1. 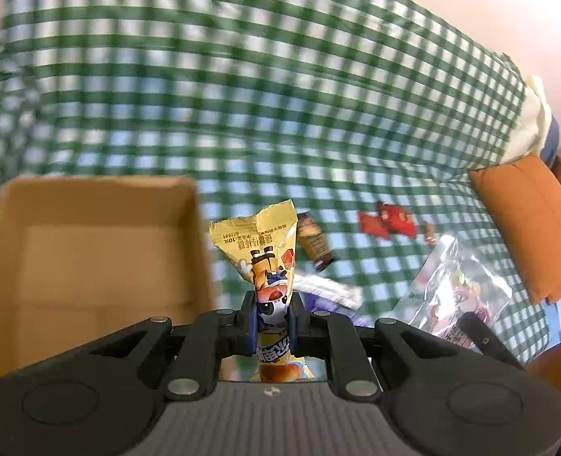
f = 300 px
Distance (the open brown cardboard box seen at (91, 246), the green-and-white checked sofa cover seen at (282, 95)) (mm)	468
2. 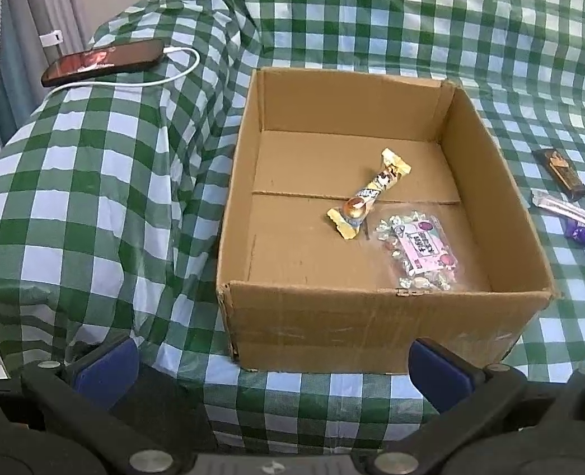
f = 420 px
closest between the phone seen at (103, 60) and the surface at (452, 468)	surface at (452, 468)
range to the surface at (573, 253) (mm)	485
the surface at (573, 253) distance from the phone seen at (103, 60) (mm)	677
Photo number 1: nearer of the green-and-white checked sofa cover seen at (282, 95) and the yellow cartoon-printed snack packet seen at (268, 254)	yellow cartoon-printed snack packet
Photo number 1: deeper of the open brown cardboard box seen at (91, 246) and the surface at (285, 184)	surface at (285, 184)
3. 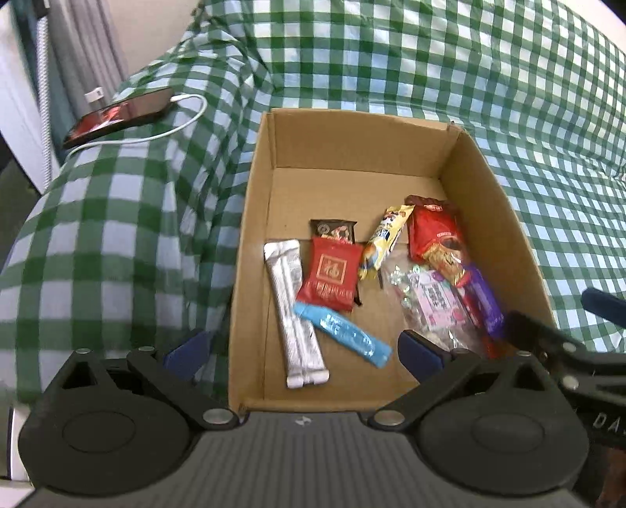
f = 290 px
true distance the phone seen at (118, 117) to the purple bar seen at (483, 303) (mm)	484
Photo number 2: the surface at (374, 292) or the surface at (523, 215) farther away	surface at (523, 215)
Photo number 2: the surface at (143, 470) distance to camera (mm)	55
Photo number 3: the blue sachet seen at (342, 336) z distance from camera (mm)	282
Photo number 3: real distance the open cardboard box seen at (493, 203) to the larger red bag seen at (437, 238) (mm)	88
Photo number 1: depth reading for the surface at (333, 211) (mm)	625
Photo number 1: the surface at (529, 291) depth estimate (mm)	695
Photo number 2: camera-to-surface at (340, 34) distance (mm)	717
